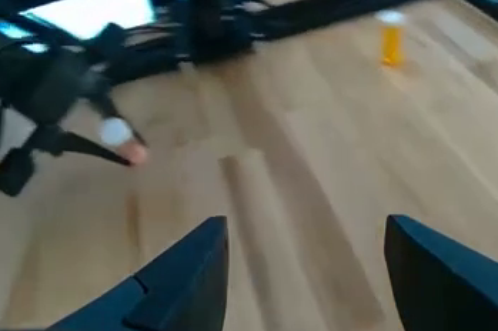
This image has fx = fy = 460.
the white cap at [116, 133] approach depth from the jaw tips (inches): 12.6
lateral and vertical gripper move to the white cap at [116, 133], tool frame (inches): left by 6.2 / down by 3.2
